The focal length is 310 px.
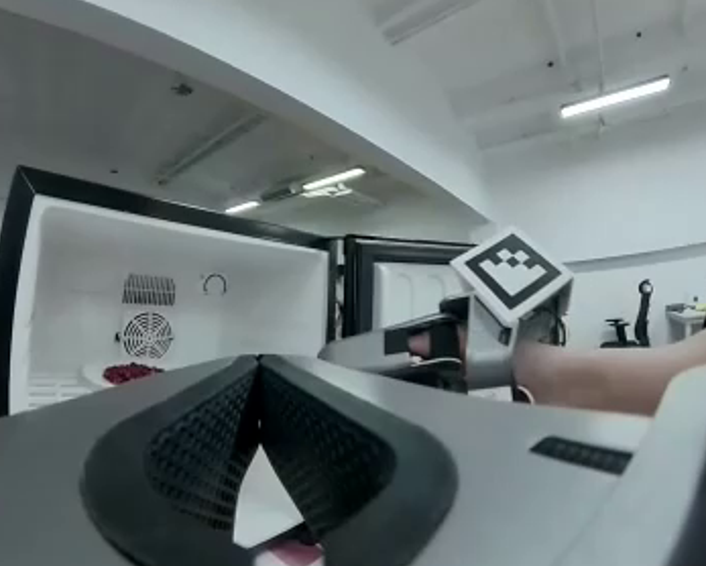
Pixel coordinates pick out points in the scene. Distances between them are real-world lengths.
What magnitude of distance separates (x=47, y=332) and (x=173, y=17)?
133.0 centimetres

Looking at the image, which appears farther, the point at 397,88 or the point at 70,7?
the point at 397,88

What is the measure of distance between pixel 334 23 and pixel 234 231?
225.3 cm

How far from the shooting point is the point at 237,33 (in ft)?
3.55

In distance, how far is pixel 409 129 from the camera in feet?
8.16

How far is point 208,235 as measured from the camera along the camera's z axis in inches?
11.62

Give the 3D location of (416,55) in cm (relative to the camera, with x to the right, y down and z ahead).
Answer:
(77.1, -219.9, 264.3)

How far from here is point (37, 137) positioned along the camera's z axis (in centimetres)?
216.7

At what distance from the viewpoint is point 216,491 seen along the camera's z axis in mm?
87

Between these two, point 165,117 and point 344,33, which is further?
point 165,117

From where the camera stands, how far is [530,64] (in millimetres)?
2815

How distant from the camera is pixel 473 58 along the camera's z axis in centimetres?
271.6

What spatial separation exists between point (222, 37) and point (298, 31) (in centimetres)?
63.2

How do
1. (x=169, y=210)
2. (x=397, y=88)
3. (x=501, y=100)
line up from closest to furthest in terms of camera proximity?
(x=169, y=210), (x=397, y=88), (x=501, y=100)

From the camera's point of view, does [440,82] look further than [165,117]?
Yes

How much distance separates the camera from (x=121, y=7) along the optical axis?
630mm

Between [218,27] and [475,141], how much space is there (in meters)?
3.93

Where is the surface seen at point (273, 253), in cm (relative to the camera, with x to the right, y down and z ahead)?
(-10.4, -3.8, 40.2)

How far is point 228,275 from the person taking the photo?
0.54 meters

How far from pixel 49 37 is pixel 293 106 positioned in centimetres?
218.7

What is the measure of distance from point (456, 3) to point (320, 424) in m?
3.15

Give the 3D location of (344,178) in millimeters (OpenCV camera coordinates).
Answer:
(-77, -1544, 4462)

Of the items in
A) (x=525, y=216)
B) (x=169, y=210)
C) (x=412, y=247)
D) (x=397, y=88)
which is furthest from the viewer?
(x=525, y=216)
